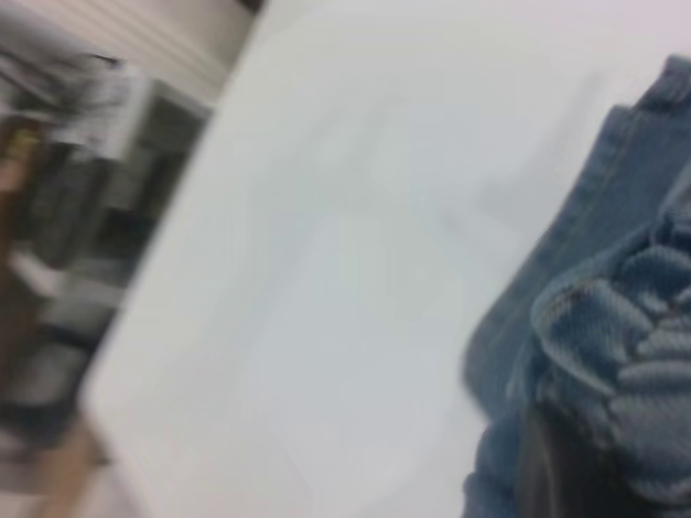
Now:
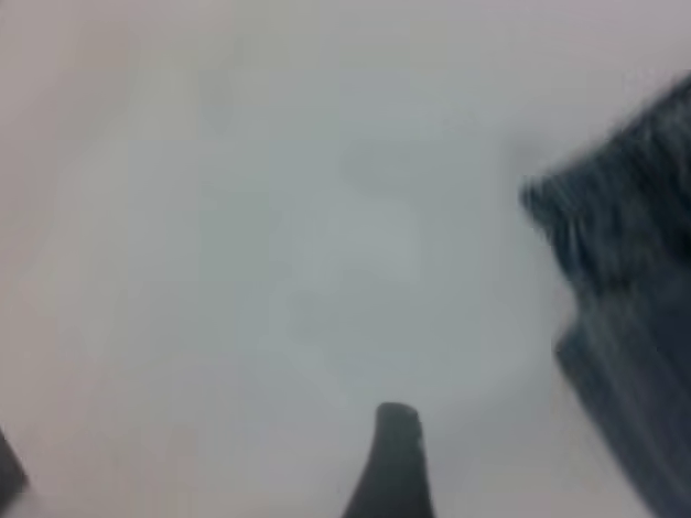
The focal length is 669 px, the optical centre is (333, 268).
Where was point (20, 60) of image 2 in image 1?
[178, 279]
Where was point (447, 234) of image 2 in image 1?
[422, 316]
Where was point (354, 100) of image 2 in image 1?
[366, 250]
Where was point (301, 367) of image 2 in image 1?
[350, 425]
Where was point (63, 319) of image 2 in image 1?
[212, 441]
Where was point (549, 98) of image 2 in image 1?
[465, 220]
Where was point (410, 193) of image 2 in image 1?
[400, 297]
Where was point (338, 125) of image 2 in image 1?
[359, 267]
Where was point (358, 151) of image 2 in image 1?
[370, 280]
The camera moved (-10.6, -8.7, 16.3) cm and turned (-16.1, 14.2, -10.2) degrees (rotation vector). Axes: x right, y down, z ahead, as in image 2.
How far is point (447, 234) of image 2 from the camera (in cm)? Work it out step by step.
Same point in image 1: (422, 316)
Lens distortion: small
Without the rotation = (422, 316) rotated by (16.1, -14.2, 10.2) degrees = (262, 126)
Disparity in x = 262 - 447 = -185 px
Pixels from centre = 262 - 333 = -71 px
Depth = (focal length * move right - pixels from centre * move ahead) / disparity = (669 * (-10.6) - (-71) * 16.3) / (-185) = (-7091.4 - (-1157.3)) / (-185) = -5934.1 / (-185) = 32.1 cm
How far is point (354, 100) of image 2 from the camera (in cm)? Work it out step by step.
Same point in image 1: (366, 250)
Lens distortion: small
Without the rotation = (366, 250) rotated by (16.1, -14.2, 10.2) degrees = (216, 44)
Disparity in x = 216 - 354 = -138 px
Pixels from centre = 216 - 333 = -117 px
Depth = (focal length * move right - pixels from centre * move ahead) / disparity = (669 * (-10.6) - (-117) * 16.3) / (-138) = (-7091.4 - (-1907.1)) / (-138) = -5184.3 / (-138) = 37.6 cm
